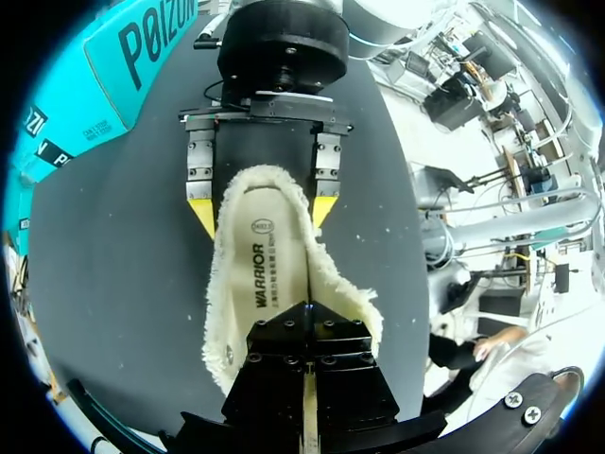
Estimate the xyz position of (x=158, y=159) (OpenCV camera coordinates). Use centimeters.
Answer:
(-15.8, -7.8, 15.6)

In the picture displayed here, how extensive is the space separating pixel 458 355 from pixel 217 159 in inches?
46.52

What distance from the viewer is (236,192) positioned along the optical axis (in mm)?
135

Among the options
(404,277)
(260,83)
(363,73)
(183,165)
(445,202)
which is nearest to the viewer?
(260,83)

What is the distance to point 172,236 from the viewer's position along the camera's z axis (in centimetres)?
15.4

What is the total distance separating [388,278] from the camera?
217mm

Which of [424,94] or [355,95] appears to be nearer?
[355,95]

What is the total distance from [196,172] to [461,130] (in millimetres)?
3180

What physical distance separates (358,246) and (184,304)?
18.5cm

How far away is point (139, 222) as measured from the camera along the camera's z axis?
0.143 m

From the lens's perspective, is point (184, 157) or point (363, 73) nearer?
point (184, 157)

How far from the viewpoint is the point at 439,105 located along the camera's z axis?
4.450 feet

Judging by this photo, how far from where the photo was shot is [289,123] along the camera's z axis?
20.8cm

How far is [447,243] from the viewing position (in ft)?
2.598

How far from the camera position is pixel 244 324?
144mm

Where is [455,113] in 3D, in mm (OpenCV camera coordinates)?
(1460, -1186, 1316)

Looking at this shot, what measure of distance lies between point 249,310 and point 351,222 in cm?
13.5

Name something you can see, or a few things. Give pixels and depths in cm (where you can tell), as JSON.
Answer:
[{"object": "cream insole", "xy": [274, 269], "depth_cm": 15.4}, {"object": "shoebox wall", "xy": [113, 67]}]
